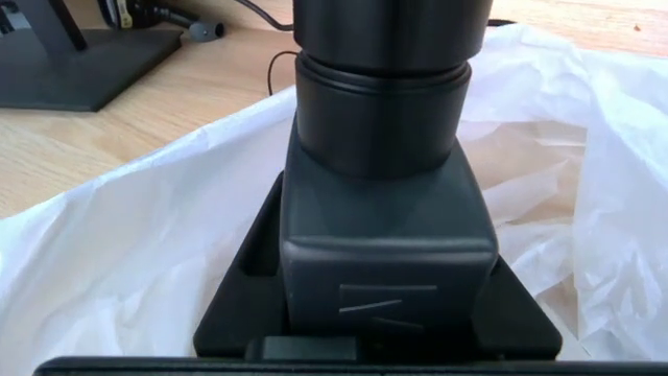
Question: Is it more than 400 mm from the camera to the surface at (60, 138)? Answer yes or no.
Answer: no

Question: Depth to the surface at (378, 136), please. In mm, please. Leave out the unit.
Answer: 63

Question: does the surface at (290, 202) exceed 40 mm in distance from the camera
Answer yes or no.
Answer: yes

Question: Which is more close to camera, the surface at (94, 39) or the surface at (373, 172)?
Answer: surface at (373, 172)

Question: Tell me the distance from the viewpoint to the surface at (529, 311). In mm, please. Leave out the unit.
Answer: 74

